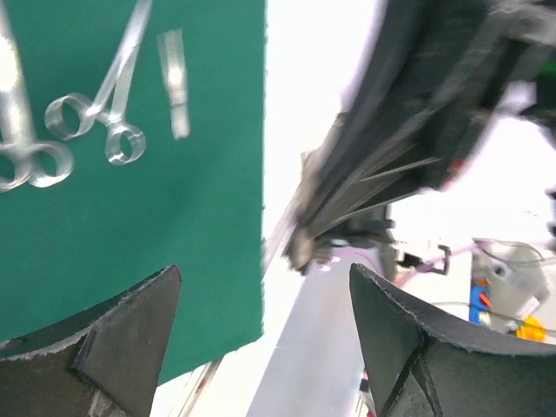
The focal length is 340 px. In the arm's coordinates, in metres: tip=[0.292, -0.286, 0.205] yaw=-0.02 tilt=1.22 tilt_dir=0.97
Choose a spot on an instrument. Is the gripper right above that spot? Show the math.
Instrument: at (20, 147)
Where the gripper would land: (58, 251)
Gap right in the picture ≈ -0.028 m
Gap up in the picture ≈ 0.072 m
Picture right, in the arm's axes = (cos(yaw), sin(yaw)) = (cos(-0.02), sin(-0.02)) = (1.000, -0.020)
Picture up, in the arm's axes = (-sin(yaw), cos(yaw)) = (0.020, 1.000)
Move = gap right · picture right + gap up · picture up = -0.028 · (1.000, -0.020) + 0.072 · (0.020, 1.000) = (-0.027, 0.073) m
Goal = tip + move = (0.292, -0.286) + (-0.027, 0.073) = (0.265, -0.213) m
Distance to move = √((-0.027)² + 0.073²) = 0.078 m
Lined up (within 0.02 m)? 0.078 ≥ 0.02, so no
